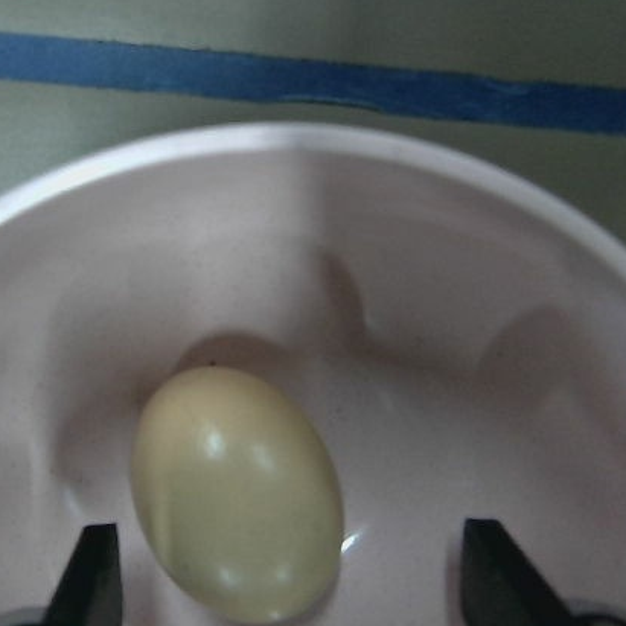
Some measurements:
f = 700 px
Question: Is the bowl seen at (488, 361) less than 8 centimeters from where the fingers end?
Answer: Yep.

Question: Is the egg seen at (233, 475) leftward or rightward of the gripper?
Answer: left

